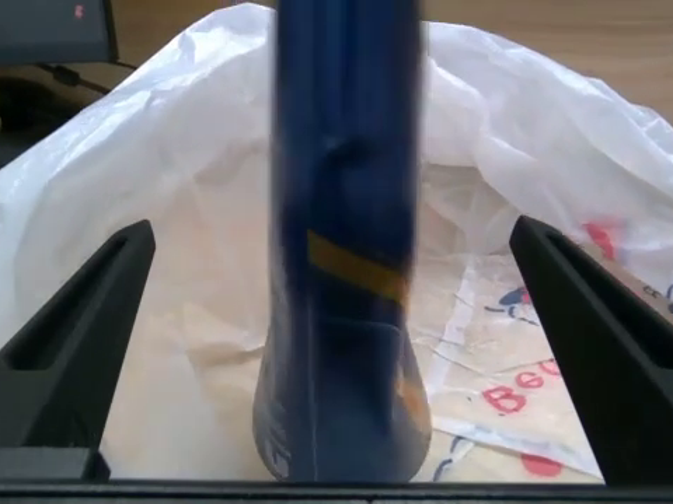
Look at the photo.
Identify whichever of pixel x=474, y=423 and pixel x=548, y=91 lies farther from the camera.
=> pixel x=548, y=91
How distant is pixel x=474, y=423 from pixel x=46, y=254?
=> 162 millimetres
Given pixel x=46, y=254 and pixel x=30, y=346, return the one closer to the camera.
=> pixel x=30, y=346
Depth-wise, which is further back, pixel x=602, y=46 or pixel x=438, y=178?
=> pixel x=602, y=46
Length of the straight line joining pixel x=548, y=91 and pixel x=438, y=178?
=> 71 millimetres
